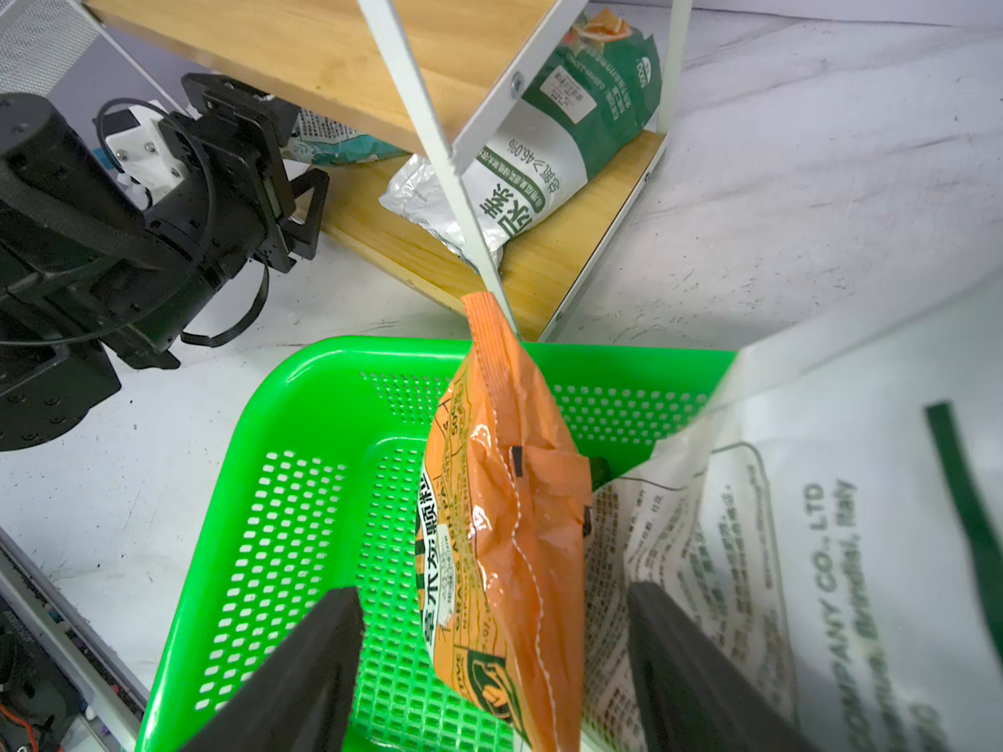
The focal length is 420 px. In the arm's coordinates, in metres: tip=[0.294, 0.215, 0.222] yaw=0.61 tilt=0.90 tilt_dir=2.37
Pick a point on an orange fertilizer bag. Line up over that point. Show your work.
Orange fertilizer bag: pixel (506, 508)
Going straight down, the gripper lands at: (519, 597)
Gap right in the image: about -0.004 m
Gap up in the image: about 0.024 m
Image right, in the arm's axes = (cos(yaw), sin(yaw)) = (cos(0.61), sin(0.61)) = (0.820, 0.573)
Image up, in the arm's axes = (-sin(yaw), cos(yaw)) = (-0.573, 0.820)
Move = gap right * image right + gap up * image up = -0.004 * (0.820, 0.573) + 0.024 * (-0.573, 0.820) = (-0.017, 0.017) m
Target = tip + move = (0.294, 0.215) + (-0.017, 0.017) = (0.277, 0.232) m
Length of the move = sqrt((-0.017)^2 + 0.017^2) = 0.024 m
Lined up already (within 0.02 m)? 0.024 >= 0.02, so no
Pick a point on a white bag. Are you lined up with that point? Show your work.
White bag: pixel (869, 554)
Going straight down, the gripper lands at: (519, 597)
Gap right in the image: about 0.064 m
Gap up in the image: about 0.010 m
Image right, in the arm's axes = (cos(yaw), sin(yaw)) = (cos(0.61), sin(0.61)) = (0.820, 0.573)
Image up, in the arm's axes = (-sin(yaw), cos(yaw)) = (-0.573, 0.820)
Move = gap right * image right + gap up * image up = 0.064 * (0.820, 0.573) + 0.010 * (-0.573, 0.820) = (0.047, 0.045) m
Target = tip + move = (0.294, 0.215) + (0.047, 0.045) = (0.341, 0.260) m
Length of the move = sqrt(0.047^2 + 0.045^2) = 0.065 m
Lined up (within 0.02 m)? 0.065 >= 0.02, so no
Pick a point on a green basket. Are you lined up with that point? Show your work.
Green basket: pixel (297, 521)
Going straight down, the gripper lands at: (519, 597)
Gap right in the image: about -0.167 m
Gap up in the image: about 0.033 m
Image right, in the arm's axes = (cos(yaw), sin(yaw)) = (cos(0.61), sin(0.61)) = (0.820, 0.573)
Image up, in the arm's axes = (-sin(yaw), cos(yaw)) = (-0.573, 0.820)
Move = gap right * image right + gap up * image up = -0.167 * (0.820, 0.573) + 0.033 * (-0.573, 0.820) = (-0.156, -0.069) m
Target = tip + move = (0.294, 0.215) + (-0.156, -0.069) = (0.138, 0.146) m
Length of the move = sqrt((-0.156)^2 + (-0.069)^2) = 0.171 m
Lined up (within 0.02 m)? 0.171 >= 0.02, so no
